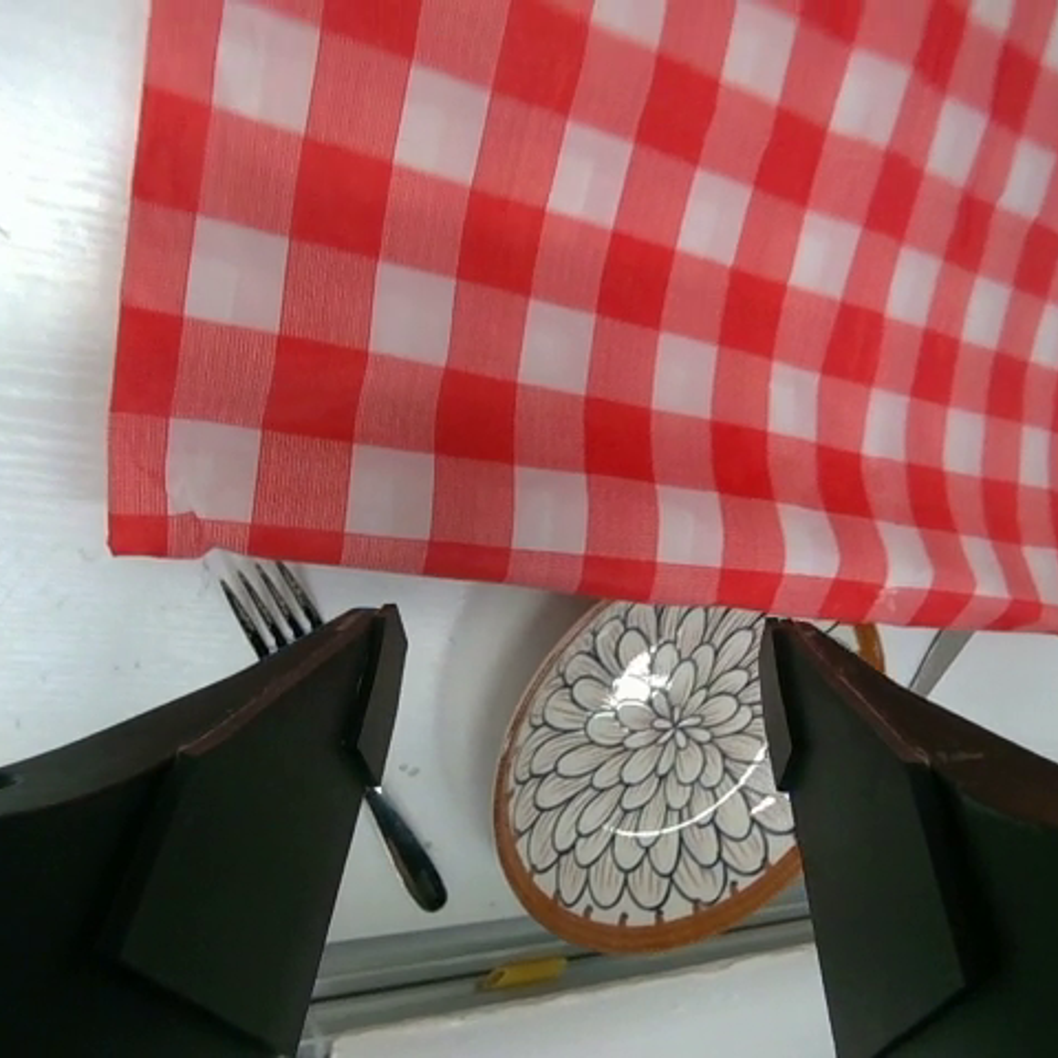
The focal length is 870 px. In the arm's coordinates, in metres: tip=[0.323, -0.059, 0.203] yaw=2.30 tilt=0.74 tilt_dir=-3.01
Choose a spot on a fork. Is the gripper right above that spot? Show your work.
Fork: at (270, 629)
Spot straight below the gripper: (362, 453)
Error right in the picture ≈ -0.035 m
Error up in the picture ≈ -0.065 m
Picture right, in the arm's axes = (cos(yaw), sin(yaw)) = (cos(2.30), sin(2.30)) = (-0.666, 0.746)
Picture up, in the arm's axes = (-sin(yaw), cos(yaw)) = (-0.746, -0.666)
Move = error right · picture right + error up · picture up = -0.035 · (-0.666, 0.746) + (-0.065) · (-0.746, -0.666) = (0.072, 0.017) m
Target = tip + move = (0.323, -0.059) + (0.072, 0.017) = (0.395, -0.042) m
Distance to move = √(0.072² + 0.017²) = 0.074 m
Lined up (within 0.02 m)? 0.074 ≥ 0.02, so no
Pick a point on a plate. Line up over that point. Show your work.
Plate: at (642, 821)
Spot straight below the gripper: (362, 453)
Error right in the picture ≈ 0.122 m
Error up in the picture ≈ -0.194 m
Picture right, in the arm's axes = (cos(yaw), sin(yaw)) = (cos(2.30), sin(2.30)) = (-0.666, 0.746)
Picture up, in the arm's axes = (-sin(yaw), cos(yaw)) = (-0.746, -0.666)
Move = error right · picture right + error up · picture up = 0.122 · (-0.666, 0.746) + (-0.194) · (-0.746, -0.666) = (0.063, 0.220) m
Target = tip + move = (0.323, -0.059) + (0.063, 0.220) = (0.386, 0.161) m
Distance to move = √(0.063² + 0.220²) = 0.229 m
Lined up before moving (within 0.02 m)? 0.229 ≥ 0.02, so no
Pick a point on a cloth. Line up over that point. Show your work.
Cloth: at (765, 307)
Spot straight below the gripper: (362, 453)
Error right in the picture ≈ 0.173 m
Error up in the picture ≈ 0.048 m
Picture right, in the arm's axes = (cos(yaw), sin(yaw)) = (cos(2.30), sin(2.30)) = (-0.666, 0.746)
Picture up, in the arm's axes = (-sin(yaw), cos(yaw)) = (-0.746, -0.666)
Move = error right · picture right + error up · picture up = 0.173 · (-0.666, 0.746) + 0.048 · (-0.746, -0.666) = (-0.151, 0.097) m
Target = tip + move = (0.323, -0.059) + (-0.151, 0.097) = (0.172, 0.038) m
Distance to move = √((-0.151)² + 0.097²) = 0.179 m
Lined up before moving (within 0.02 m)? 0.179 ≥ 0.02, so no
